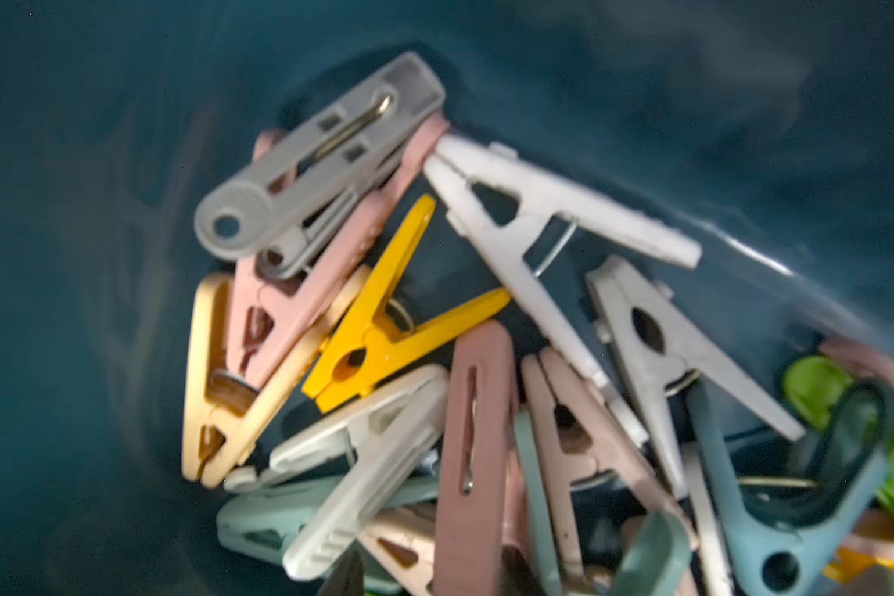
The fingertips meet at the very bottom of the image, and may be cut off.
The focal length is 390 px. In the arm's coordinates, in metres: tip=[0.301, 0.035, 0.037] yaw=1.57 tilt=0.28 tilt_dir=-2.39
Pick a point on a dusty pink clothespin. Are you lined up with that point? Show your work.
Dusty pink clothespin: pixel (473, 478)
Where the gripper would land: (435, 541)
Gap right in the picture ≈ 0.011 m
Gap up in the picture ≈ 0.027 m
Picture right, in the arm's axes = (cos(yaw), sin(yaw)) = (cos(1.57), sin(1.57)) = (0.001, 1.000)
Picture up, in the arm's axes = (-sin(yaw), cos(yaw)) = (-1.000, 0.001)
Move = gap right × picture right + gap up × picture up = 0.011 × (0.001, 1.000) + 0.027 × (-1.000, 0.001) = (-0.027, 0.011) m
Target = tip + move = (0.301, 0.035) + (-0.027, 0.011) = (0.274, 0.046) m
Length of the move = √((-0.027)² + 0.011²) = 0.029 m
Lined up (within 0.02 m)? 0.029 ≥ 0.02, so no
